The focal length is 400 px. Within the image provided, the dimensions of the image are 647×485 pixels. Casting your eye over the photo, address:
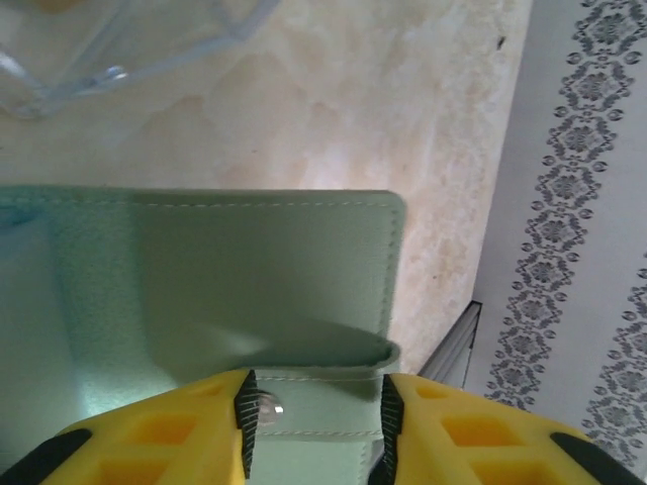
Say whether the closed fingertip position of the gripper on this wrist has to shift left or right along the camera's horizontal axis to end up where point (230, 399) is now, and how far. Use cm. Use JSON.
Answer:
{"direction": "left", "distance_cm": 1.7}

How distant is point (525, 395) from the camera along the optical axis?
0.604m

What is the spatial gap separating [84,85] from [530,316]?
0.619 metres

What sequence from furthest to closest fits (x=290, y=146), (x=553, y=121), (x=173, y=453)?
(x=553, y=121) → (x=290, y=146) → (x=173, y=453)

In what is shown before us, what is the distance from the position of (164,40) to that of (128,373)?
7.8 cm

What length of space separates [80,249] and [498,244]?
1.896ft

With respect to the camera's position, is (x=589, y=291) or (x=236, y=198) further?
(x=589, y=291)

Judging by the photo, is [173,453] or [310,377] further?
[310,377]

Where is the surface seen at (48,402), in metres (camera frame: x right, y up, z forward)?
(-0.055, -0.032, 0.080)

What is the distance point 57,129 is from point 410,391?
0.089m

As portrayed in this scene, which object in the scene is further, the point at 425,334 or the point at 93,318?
the point at 425,334

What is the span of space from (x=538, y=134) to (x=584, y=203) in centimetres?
10.5

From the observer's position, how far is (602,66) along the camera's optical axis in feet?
1.486

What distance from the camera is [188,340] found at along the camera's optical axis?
3.46 inches

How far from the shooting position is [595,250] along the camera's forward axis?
0.503 metres

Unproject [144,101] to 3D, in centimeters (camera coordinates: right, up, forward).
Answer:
(-4.1, 3.4, 9.4)

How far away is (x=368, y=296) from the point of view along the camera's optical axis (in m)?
0.088

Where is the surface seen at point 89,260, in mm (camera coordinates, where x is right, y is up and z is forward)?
(-45, -3, 79)

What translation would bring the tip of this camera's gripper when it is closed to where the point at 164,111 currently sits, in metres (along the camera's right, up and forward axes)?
(-0.039, 0.068, 0.005)

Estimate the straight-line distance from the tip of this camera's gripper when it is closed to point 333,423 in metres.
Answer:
0.012

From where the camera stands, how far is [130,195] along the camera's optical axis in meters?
0.075

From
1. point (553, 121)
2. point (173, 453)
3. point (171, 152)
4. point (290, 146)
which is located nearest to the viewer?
point (173, 453)

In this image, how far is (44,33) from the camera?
0.074 m

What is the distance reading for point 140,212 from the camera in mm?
77

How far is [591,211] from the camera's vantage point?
0.494m

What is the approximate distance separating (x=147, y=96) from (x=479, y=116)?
1.038ft

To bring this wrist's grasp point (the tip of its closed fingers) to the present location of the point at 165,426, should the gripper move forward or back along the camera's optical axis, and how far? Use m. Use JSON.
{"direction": "back", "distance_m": 0.023}
